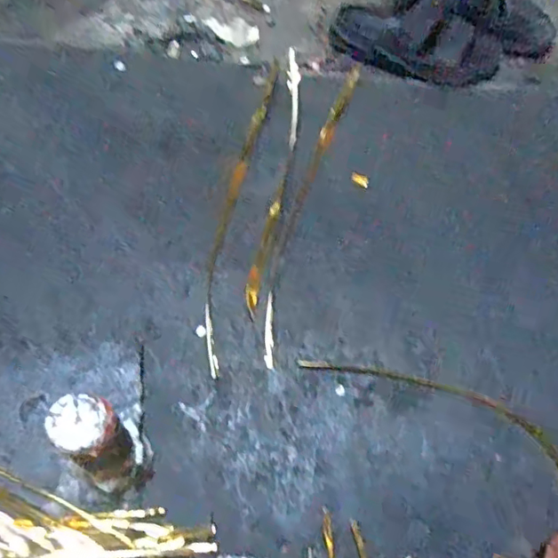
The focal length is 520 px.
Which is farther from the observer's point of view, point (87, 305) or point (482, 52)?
point (482, 52)

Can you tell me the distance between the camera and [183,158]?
71.0cm

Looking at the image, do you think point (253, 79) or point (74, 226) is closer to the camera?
point (74, 226)

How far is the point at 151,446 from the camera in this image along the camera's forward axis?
560mm

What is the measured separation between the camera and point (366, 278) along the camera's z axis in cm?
65.5

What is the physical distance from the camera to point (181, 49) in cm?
81.8

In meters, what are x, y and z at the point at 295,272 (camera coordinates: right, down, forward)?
(0.021, -0.008, 0.649)

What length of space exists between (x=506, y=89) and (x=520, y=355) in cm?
43.7

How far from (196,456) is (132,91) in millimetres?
514

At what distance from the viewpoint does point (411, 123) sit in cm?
74.1

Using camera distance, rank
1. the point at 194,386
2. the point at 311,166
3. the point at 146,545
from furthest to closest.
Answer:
the point at 311,166, the point at 194,386, the point at 146,545

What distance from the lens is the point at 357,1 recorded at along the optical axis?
89.0cm

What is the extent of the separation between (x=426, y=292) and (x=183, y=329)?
0.989 ft

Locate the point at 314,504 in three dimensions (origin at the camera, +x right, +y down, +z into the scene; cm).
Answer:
(3.7, 23.9, 54.9)

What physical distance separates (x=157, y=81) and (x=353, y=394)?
0.531 m

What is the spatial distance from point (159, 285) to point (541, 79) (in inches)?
26.92

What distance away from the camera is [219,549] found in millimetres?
530

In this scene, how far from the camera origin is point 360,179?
0.708m

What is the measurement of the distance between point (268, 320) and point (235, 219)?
0.495 feet

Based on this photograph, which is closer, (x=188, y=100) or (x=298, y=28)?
(x=188, y=100)

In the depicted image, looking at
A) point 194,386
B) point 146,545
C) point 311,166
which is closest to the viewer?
point 146,545

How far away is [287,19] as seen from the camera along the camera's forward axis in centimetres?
86.5

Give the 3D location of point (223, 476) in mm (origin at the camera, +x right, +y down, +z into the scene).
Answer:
(-60, 213, 557)
